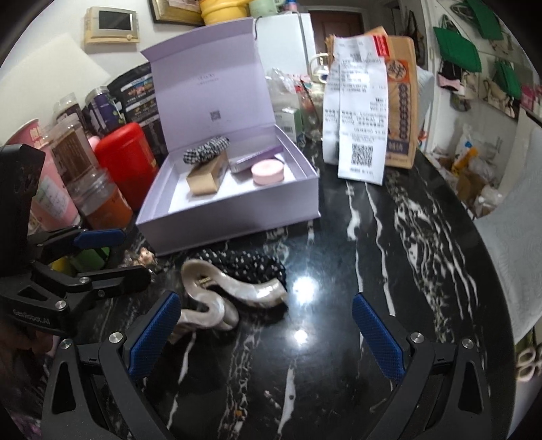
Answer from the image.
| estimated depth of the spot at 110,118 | 270 millimetres |
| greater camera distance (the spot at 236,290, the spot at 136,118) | The spot at 136,118 |
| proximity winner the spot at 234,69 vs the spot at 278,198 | The spot at 278,198 |
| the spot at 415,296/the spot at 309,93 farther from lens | The spot at 309,93 |
